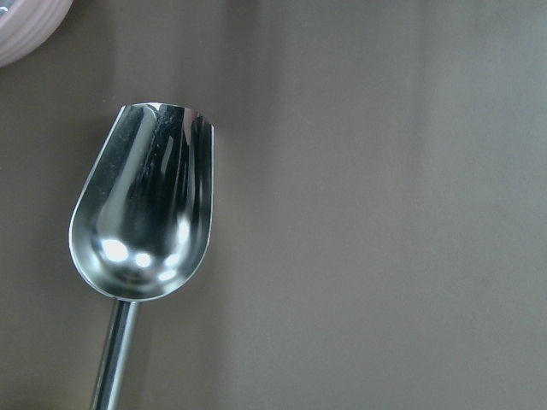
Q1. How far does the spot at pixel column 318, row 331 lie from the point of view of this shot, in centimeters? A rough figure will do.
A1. About 32 centimeters from the camera.

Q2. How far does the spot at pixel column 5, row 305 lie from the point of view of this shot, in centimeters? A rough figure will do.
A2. About 32 centimeters from the camera.

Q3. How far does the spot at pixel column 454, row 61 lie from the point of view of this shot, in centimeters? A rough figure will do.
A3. About 31 centimeters from the camera.

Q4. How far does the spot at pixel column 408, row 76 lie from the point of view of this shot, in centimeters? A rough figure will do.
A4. About 31 centimeters from the camera.

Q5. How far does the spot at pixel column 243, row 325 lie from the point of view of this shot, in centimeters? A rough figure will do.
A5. About 32 centimeters from the camera.

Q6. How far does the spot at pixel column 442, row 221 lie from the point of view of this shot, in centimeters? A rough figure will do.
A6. About 31 centimeters from the camera.

